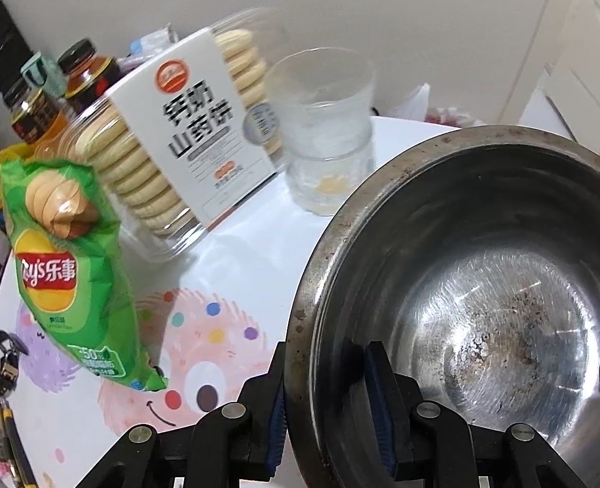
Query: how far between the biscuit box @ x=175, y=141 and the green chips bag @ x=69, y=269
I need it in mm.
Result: 116 millimetres.
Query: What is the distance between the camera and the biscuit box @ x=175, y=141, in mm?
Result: 211 millimetres.
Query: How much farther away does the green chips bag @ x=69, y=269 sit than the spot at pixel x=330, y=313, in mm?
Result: 68 millimetres.
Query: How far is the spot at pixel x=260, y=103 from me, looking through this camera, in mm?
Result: 244 millimetres.
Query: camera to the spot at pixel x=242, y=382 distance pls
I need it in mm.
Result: 215 millimetres.
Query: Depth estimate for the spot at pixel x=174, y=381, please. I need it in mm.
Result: 222 millimetres.
